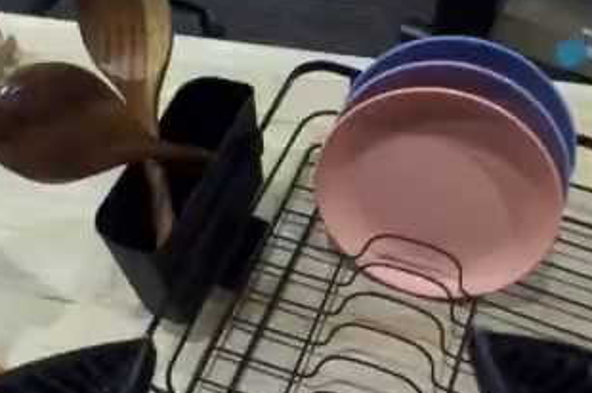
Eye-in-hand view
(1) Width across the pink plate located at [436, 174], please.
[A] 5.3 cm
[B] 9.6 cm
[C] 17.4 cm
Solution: [C] 17.4 cm
